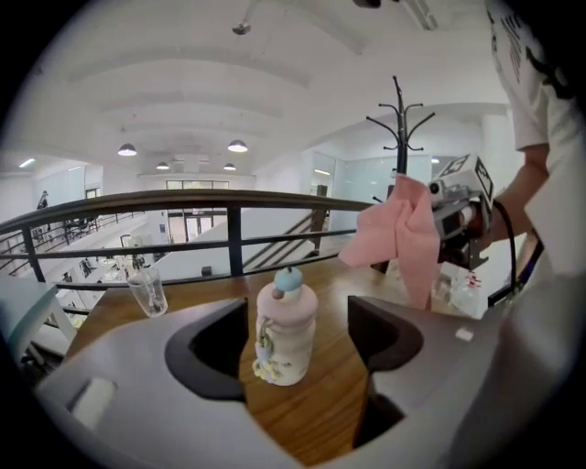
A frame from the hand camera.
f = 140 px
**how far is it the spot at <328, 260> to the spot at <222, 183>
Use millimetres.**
approx. 6905 mm

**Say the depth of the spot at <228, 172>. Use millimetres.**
approx. 5811 mm

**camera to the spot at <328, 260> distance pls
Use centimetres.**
approx. 62.8 cm

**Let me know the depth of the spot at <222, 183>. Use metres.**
approx. 5.969 m

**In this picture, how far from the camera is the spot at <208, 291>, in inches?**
approx. 13.7 in

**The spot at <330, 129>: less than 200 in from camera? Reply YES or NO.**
YES

